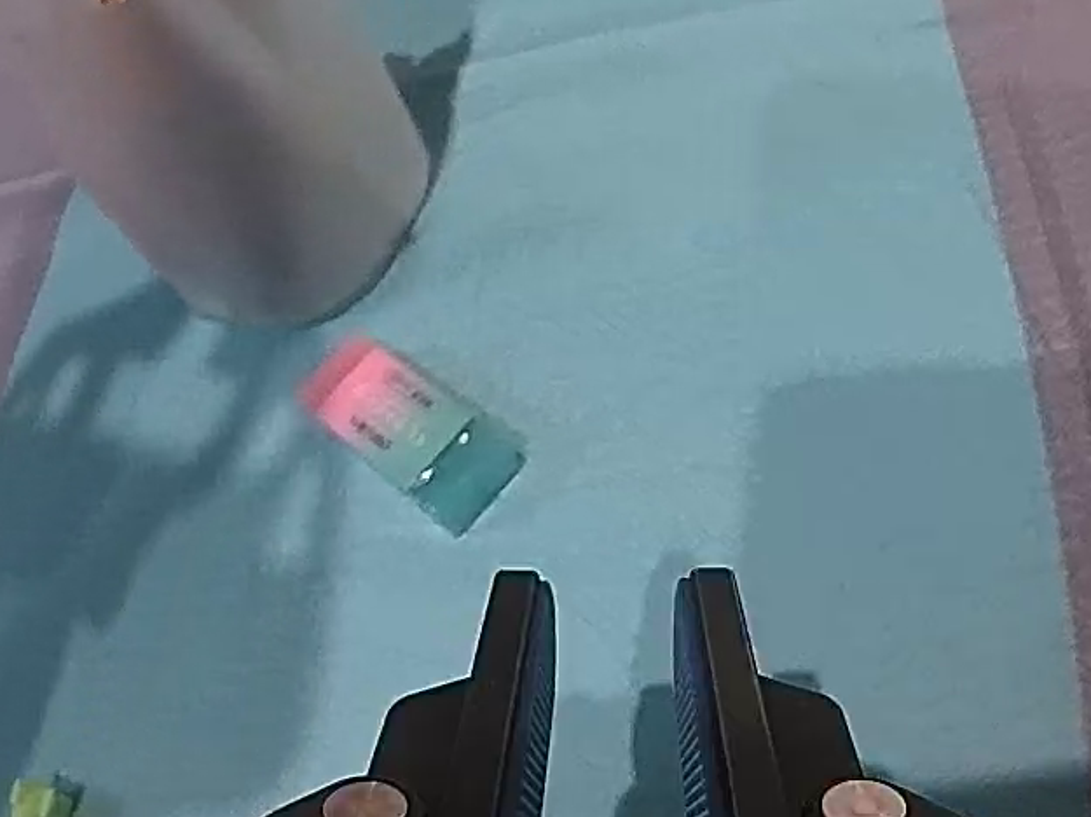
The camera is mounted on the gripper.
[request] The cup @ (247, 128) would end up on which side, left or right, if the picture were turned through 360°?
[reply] Left.
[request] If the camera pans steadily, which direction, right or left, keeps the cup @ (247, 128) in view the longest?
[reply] Left.
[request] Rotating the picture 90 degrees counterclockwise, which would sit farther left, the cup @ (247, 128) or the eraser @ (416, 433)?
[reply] The cup.
